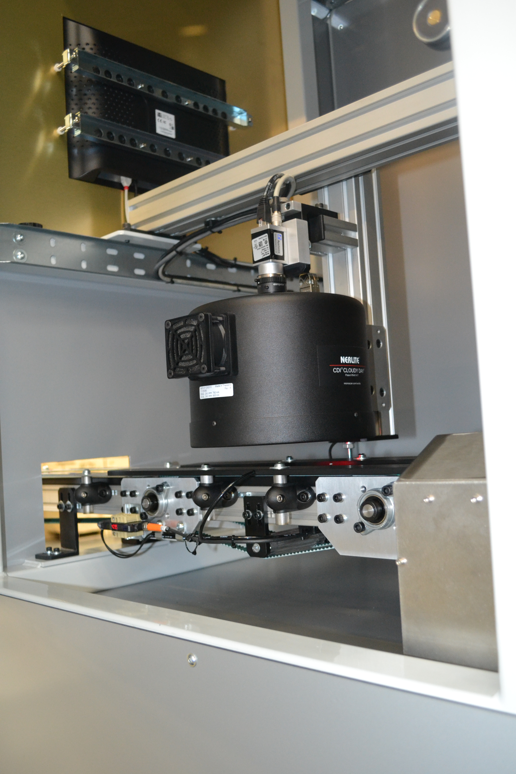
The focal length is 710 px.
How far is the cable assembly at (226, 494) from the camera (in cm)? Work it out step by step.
Endpoints: (201, 521), (290, 521)
True size ≈ 8.9 cm
Apparent size = 290 - 201 = 89 px
Distance from the camera = focal length * true size / apparent size = 710 * 8.9 / 89 = 71.0 cm
